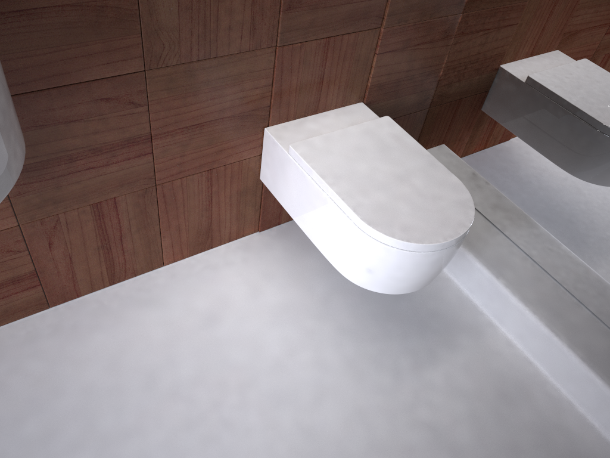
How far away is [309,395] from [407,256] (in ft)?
1.48

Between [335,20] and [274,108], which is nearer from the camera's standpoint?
[335,20]

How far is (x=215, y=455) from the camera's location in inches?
47.1

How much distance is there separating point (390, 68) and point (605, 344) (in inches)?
37.2

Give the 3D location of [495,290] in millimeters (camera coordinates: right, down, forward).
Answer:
(550, 178, 1521)

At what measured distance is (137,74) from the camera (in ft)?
3.56

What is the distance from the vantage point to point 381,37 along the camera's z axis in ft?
4.56

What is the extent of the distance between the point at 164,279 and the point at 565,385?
114 centimetres

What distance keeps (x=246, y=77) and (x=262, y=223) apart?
54 centimetres

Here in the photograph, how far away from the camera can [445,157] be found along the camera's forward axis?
1740 millimetres

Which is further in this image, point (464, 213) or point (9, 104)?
point (464, 213)

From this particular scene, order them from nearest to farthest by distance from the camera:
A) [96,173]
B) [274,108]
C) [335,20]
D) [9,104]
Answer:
[9,104]
[96,173]
[335,20]
[274,108]

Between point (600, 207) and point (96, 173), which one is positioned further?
point (600, 207)

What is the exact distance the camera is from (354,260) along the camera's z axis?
1.24 metres

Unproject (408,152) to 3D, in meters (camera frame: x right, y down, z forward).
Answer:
(0.27, -0.19, 1.35)

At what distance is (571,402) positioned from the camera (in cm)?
141

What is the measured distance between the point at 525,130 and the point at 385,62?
0.43 m

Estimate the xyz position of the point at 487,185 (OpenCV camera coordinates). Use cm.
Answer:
(56, -13, 163)

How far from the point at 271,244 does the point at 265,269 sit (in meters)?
0.10

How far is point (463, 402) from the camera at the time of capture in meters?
1.37

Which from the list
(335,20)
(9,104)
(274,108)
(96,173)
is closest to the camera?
(9,104)

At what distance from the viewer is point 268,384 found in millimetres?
1332

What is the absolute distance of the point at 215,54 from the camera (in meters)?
1.16
